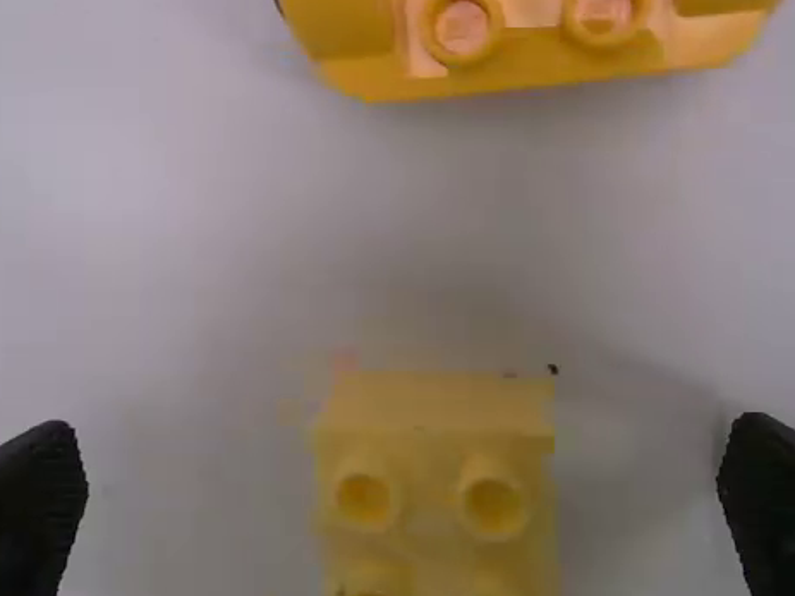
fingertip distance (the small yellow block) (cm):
1.0
